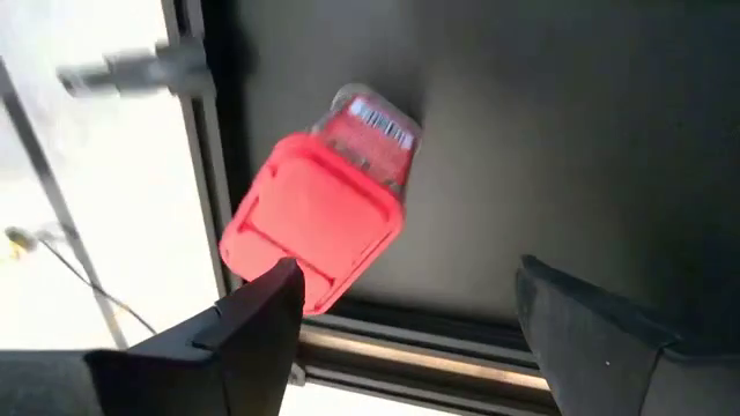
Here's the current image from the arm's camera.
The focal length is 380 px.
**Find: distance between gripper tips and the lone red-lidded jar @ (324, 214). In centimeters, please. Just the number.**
3

